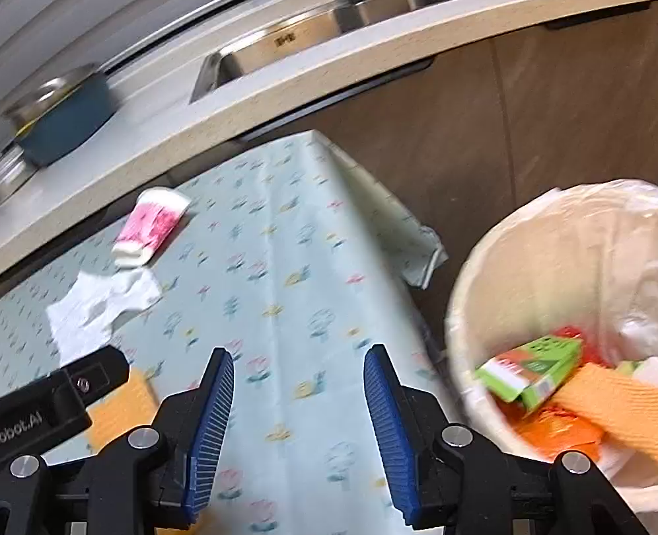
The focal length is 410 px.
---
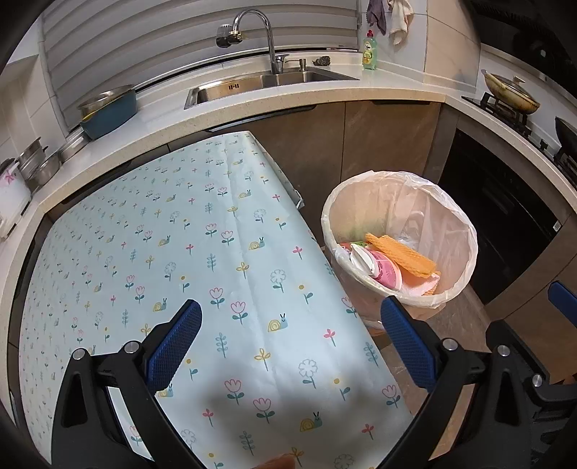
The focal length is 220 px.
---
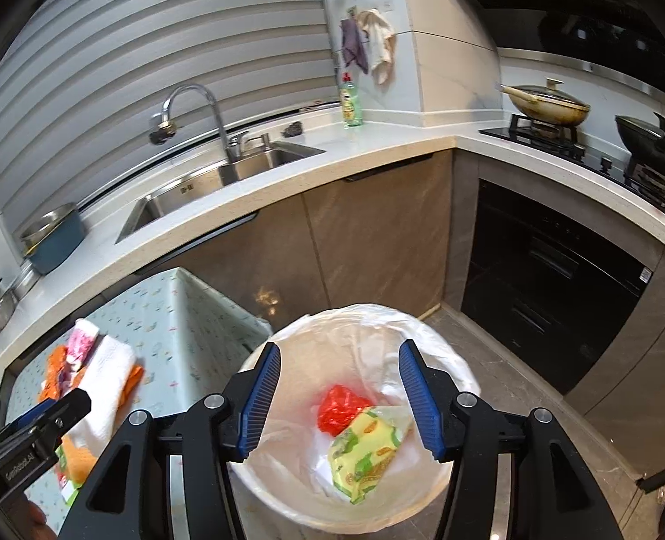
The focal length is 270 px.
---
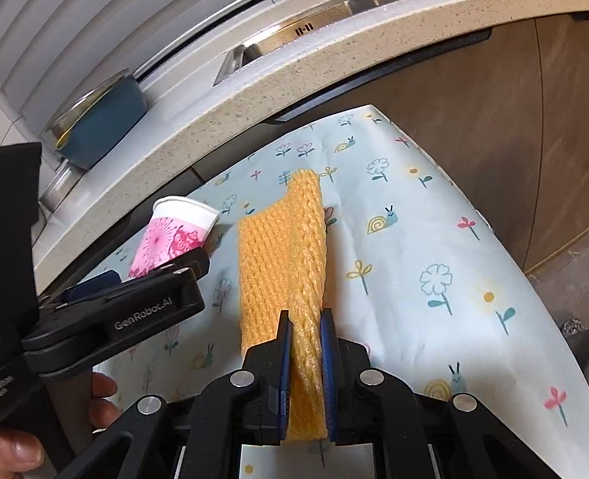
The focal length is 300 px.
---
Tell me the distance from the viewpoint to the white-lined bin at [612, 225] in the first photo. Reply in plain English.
Roughly 29.1 cm.

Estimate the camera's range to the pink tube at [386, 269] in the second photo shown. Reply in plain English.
30.3 cm, roughly.

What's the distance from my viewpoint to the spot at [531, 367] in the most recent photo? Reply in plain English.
About 8.2 cm from the camera.

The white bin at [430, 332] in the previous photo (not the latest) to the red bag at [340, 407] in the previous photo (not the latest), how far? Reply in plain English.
I'd say 19.9 cm.

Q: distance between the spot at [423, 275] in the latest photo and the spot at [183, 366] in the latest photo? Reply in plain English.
Estimated: 15.4 cm.

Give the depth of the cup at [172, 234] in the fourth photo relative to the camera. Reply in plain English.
Roughly 21.7 cm.

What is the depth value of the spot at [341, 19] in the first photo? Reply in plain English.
The depth is 84.4 cm.

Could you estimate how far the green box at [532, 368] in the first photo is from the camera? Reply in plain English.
28.7 cm.

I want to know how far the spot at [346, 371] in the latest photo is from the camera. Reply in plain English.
8.1 cm.

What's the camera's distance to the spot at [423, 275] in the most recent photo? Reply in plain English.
Close to 13.4 cm.

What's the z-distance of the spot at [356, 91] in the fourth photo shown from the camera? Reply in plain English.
Close to 29.2 cm.

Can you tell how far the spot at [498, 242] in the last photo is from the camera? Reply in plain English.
The spot at [498, 242] in the last photo sits about 12.8 cm away.

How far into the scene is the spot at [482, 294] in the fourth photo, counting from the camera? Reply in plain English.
That's 11.2 cm.

